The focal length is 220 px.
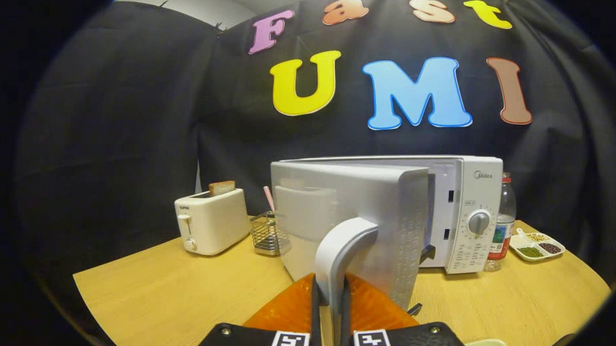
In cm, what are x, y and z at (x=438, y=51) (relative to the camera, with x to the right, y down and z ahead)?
(43.4, -51.3, 54.5)

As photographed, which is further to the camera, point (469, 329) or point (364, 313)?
point (469, 329)

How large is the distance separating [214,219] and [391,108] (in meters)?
0.639

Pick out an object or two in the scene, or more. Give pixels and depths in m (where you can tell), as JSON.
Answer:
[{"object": "microwave door", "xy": [359, 207]}, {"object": "wire basket", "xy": [263, 234]}, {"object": "white microwave", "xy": [464, 207], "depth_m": 0.265}, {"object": "wooden table", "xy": [165, 301]}, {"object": "clear bottle", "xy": [502, 221]}, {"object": "cream toaster", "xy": [211, 221], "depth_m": 0.479}]

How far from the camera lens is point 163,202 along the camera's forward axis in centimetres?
82.7

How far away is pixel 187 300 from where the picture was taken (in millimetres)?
279

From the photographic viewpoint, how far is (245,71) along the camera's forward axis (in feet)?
2.985

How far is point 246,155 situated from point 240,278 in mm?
634

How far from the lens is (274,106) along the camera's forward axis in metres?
0.831

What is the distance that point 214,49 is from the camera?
3.347 feet

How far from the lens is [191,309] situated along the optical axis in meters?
0.255

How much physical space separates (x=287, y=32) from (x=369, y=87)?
22.37 inches

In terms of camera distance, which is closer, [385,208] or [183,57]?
[385,208]

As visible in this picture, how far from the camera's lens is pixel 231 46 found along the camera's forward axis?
0.967 m

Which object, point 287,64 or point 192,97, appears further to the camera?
point 192,97

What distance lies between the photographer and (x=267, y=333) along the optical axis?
6.0 cm

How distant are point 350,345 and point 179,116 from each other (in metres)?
1.140

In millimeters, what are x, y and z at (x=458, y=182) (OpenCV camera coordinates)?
(232, 12, 280)
